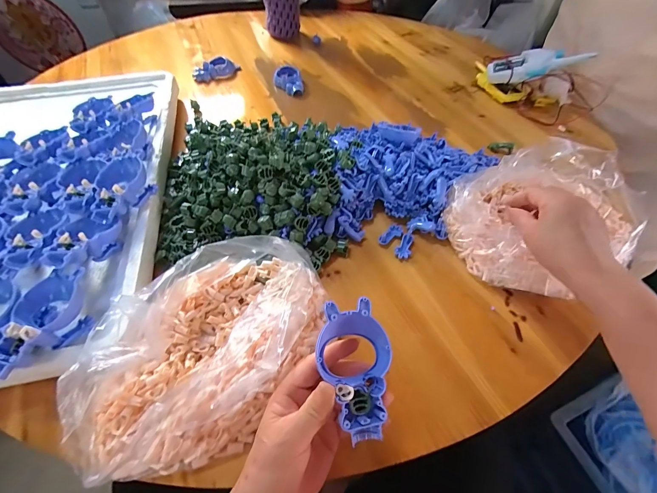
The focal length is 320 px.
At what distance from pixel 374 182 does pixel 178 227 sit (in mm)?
268

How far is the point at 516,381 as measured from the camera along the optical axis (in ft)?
1.032

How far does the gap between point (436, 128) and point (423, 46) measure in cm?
37.1

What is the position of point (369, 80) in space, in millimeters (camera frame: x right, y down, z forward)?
(89, -361, 693)

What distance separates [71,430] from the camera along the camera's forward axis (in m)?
0.251

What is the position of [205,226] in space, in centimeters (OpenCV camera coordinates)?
(-15.5, -2.5, 40.1)

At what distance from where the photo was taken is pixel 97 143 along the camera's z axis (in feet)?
1.474

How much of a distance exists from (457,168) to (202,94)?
1.786 ft

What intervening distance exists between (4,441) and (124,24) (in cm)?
167.1

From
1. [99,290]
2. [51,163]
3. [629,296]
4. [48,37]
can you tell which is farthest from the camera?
[48,37]

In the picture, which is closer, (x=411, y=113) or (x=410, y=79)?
(x=411, y=113)

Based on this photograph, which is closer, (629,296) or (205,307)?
(629,296)

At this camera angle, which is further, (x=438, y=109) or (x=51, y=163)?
(x=438, y=109)

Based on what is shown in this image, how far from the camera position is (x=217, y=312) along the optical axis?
35.0 cm

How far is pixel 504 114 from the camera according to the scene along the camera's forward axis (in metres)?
0.614

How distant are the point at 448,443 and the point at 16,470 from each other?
52.65 inches

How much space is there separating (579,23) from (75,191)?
91.9 cm

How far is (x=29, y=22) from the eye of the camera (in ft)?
4.276

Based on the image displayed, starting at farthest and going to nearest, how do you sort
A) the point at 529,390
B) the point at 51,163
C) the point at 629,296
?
the point at 51,163 → the point at 529,390 → the point at 629,296

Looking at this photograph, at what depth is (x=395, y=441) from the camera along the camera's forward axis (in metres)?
0.283

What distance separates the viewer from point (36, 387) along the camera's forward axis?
312mm

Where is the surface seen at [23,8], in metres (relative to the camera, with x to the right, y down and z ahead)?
(-1.201, -0.939, 1.257)

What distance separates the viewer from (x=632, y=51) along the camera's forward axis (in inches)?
21.77
